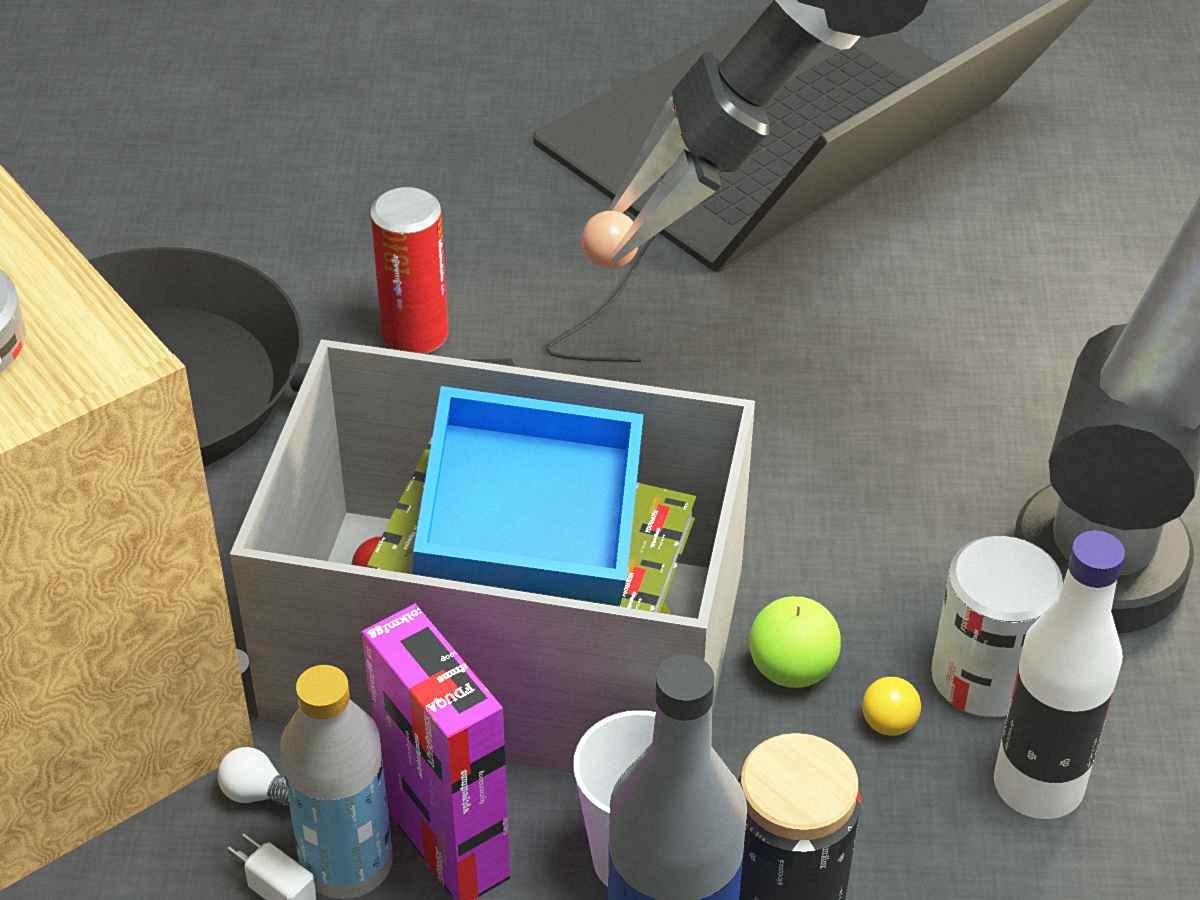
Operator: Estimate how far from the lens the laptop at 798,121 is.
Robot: 6.3 feet
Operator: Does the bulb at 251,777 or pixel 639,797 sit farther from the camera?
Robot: the bulb at 251,777
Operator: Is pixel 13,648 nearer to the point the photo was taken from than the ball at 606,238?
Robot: yes
